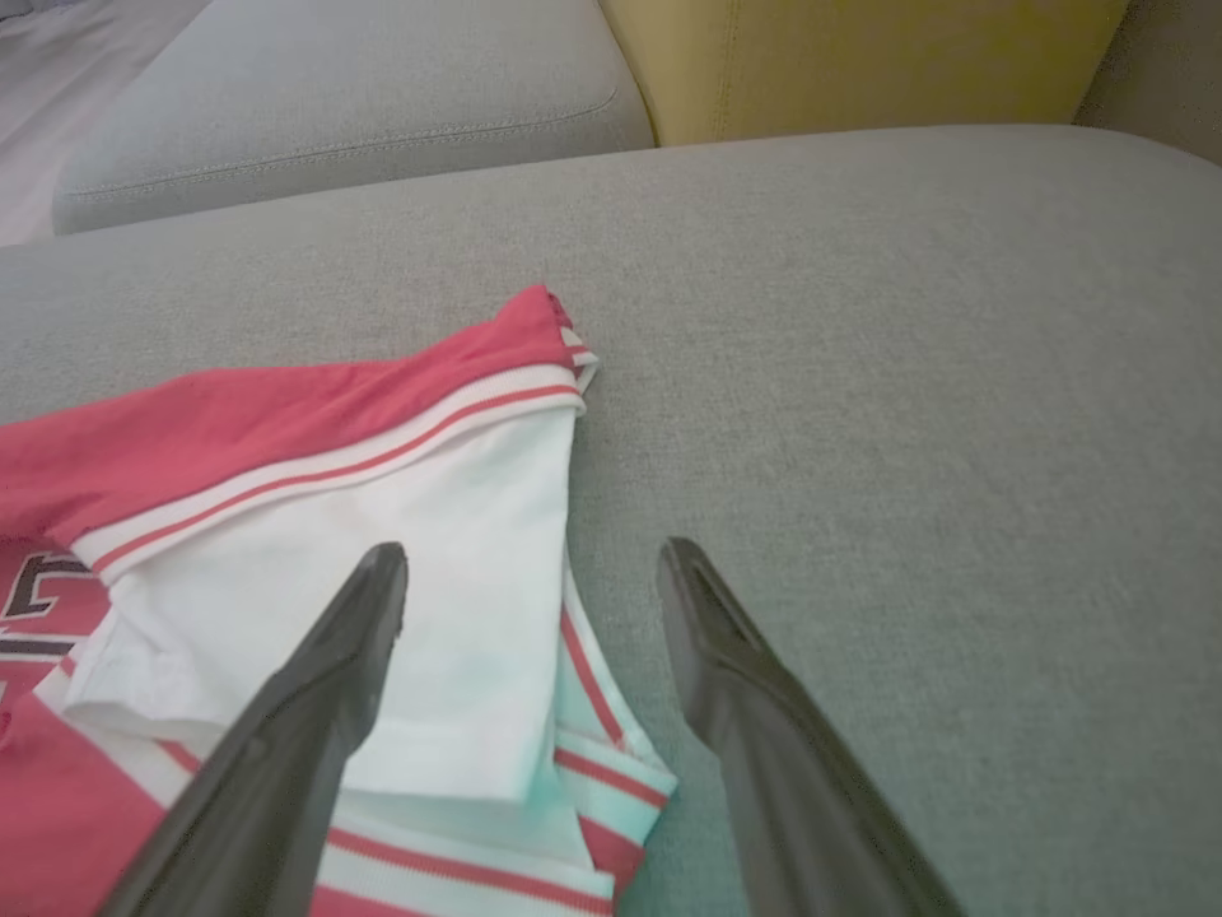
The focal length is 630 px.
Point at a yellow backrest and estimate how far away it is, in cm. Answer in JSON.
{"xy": [755, 68], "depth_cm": 43.9}
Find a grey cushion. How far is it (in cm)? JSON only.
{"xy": [302, 97], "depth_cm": 54.3}
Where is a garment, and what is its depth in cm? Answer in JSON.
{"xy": [31, 590], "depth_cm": 20.0}
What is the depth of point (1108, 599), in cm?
16.5
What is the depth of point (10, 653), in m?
0.183
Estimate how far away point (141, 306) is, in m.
0.301
